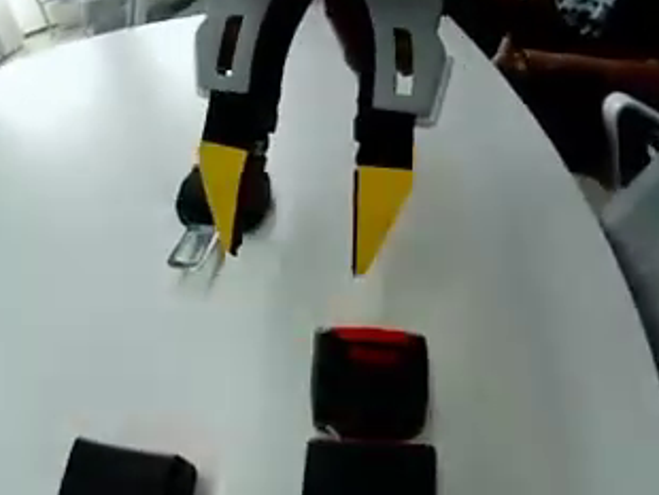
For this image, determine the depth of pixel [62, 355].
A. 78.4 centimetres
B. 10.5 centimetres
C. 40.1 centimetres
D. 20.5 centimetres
D
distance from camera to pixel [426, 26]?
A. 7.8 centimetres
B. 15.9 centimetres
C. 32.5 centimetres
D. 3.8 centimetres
B
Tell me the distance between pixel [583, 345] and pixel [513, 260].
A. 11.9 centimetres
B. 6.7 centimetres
B
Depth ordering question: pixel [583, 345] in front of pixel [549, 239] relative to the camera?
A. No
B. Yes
B
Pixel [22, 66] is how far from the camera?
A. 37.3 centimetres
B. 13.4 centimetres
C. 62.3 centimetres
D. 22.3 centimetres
C
